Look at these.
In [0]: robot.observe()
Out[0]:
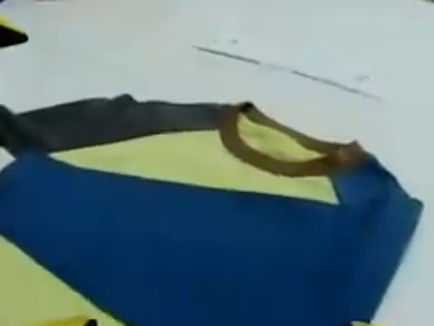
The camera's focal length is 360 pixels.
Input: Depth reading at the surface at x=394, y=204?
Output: ~23.7cm.
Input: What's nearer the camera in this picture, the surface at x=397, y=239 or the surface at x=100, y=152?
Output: The surface at x=397, y=239.
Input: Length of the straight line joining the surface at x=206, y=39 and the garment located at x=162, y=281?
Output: ~43.4cm.
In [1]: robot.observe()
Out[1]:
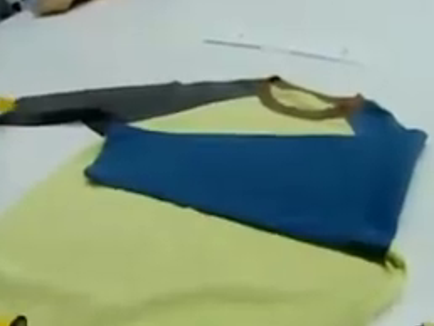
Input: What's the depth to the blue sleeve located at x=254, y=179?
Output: ~32.5cm.
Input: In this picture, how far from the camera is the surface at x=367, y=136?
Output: ~34.2cm.
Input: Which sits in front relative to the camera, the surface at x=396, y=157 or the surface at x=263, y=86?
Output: The surface at x=396, y=157.
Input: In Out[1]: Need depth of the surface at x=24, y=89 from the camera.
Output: ~62.2cm.
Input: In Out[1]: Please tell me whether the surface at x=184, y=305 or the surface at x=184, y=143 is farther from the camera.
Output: The surface at x=184, y=143.
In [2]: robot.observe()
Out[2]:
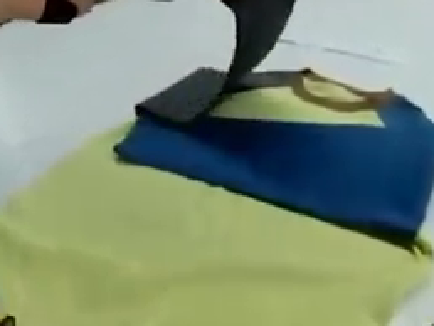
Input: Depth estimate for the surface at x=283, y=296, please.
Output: ~21.8cm.
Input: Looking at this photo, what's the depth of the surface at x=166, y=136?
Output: ~37.8cm.
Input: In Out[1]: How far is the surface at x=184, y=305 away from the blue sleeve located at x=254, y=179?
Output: ~13.5cm.
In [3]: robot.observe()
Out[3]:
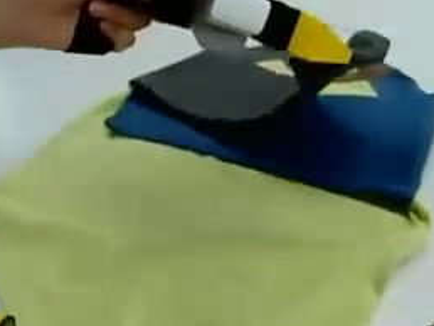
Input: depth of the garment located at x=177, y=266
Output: ~22.7cm.
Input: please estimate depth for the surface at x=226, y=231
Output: ~24.4cm.
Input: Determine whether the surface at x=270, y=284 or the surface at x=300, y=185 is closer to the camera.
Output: The surface at x=270, y=284.
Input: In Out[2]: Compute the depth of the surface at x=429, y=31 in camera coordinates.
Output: ~57.4cm.
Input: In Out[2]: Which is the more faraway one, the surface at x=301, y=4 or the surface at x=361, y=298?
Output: The surface at x=301, y=4.
